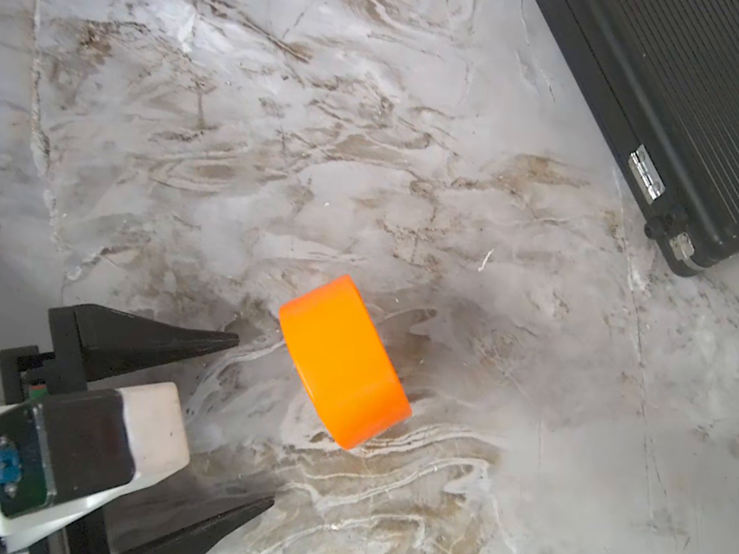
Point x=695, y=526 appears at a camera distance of 291 millimetres.
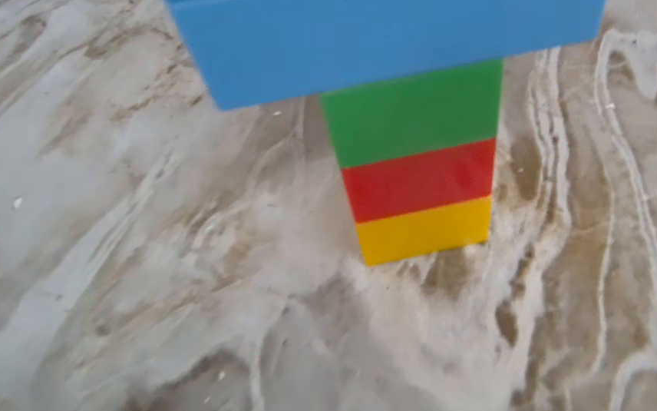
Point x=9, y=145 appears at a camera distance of 179 millimetres.
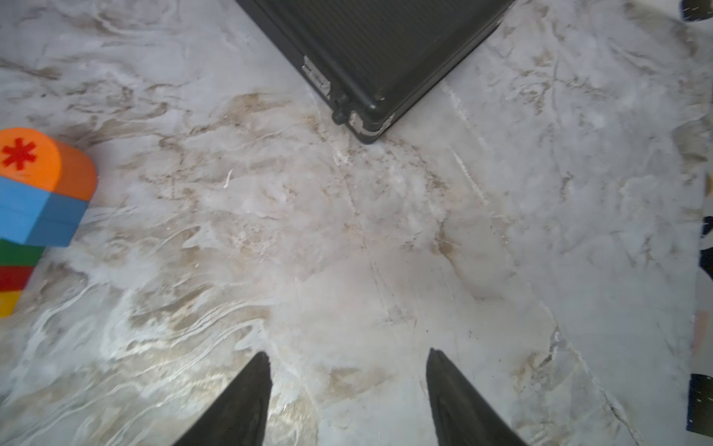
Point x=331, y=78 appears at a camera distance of 203 millimetres.
